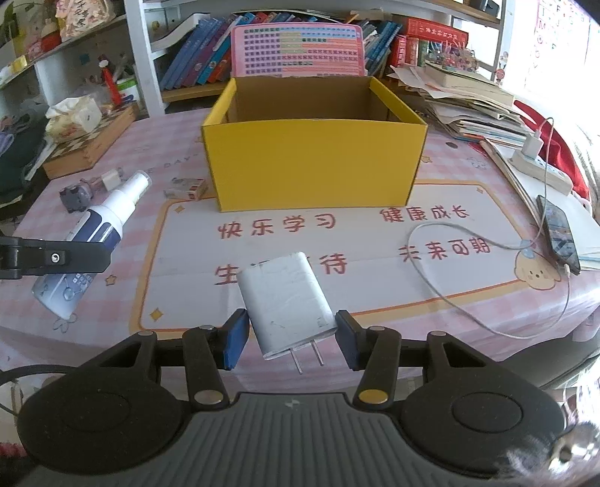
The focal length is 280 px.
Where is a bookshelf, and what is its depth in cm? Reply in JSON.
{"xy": [195, 64], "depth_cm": 59.4}
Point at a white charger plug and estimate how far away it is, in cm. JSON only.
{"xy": [287, 300], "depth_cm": 13.7}
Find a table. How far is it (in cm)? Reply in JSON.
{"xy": [419, 324], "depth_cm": 23.8}
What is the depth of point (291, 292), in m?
0.139
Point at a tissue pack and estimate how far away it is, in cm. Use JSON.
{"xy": [73, 114], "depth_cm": 42.0}
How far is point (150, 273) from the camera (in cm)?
28.3
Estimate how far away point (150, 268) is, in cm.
28.8
